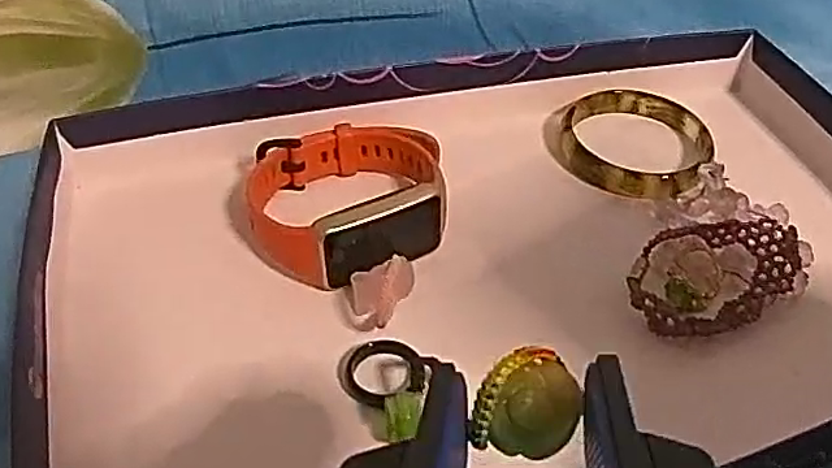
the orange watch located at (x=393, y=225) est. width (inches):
2.4
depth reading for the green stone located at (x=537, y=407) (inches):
4.6
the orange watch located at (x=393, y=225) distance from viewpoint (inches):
9.4
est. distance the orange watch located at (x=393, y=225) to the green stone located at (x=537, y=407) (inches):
5.1
